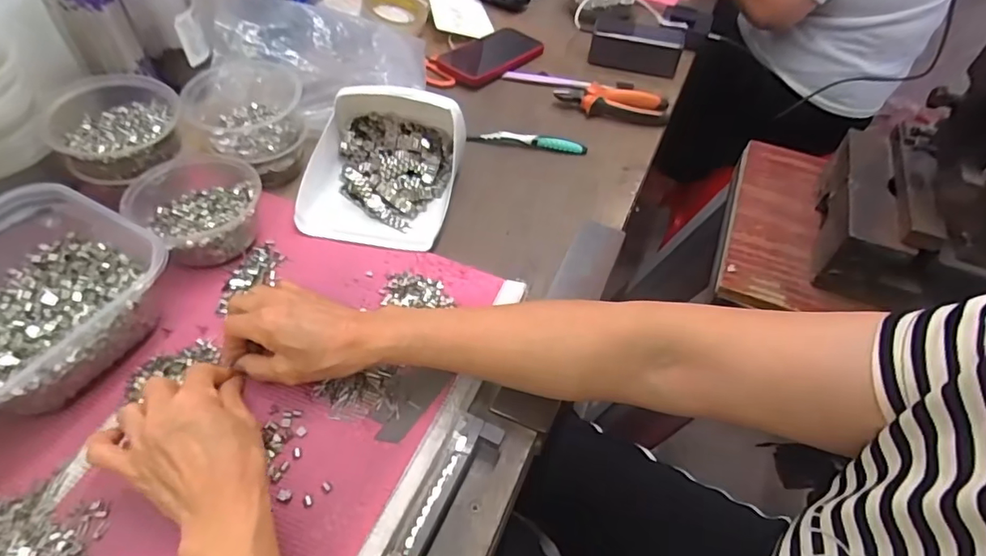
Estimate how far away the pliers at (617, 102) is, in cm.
72.3
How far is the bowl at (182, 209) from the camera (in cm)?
51.8
